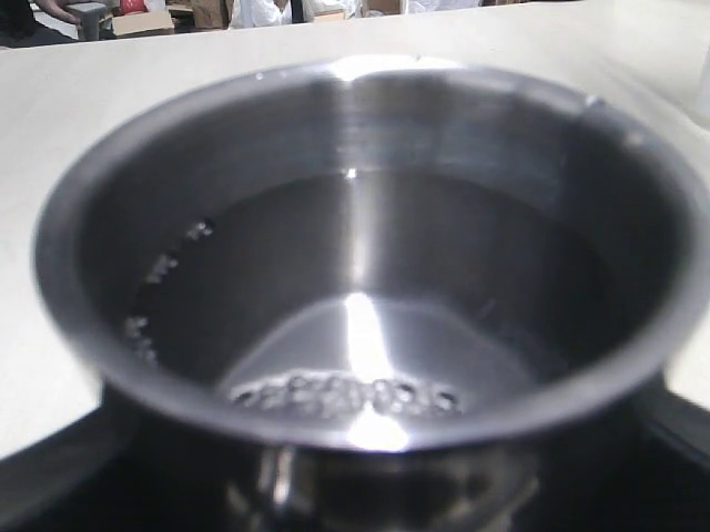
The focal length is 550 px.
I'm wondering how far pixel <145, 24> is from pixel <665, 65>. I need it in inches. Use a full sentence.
Taking depth into account, pixel <665, 65> and pixel <145, 24> are 141 in apart.
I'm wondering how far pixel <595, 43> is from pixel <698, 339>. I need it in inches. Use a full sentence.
Taking depth into account, pixel <698, 339> and pixel <595, 43> are 13 in apart.
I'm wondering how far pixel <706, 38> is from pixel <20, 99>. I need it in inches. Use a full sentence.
Taking depth into account, pixel <20, 99> and pixel <706, 38> are 20 in apart.
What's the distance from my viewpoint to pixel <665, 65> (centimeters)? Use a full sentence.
The distance from the camera to pixel <665, 65> is 38 cm.
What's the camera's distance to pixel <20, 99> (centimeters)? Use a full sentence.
Pixel <20, 99> lies at roughly 39 cm from the camera.
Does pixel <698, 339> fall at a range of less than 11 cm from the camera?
No.
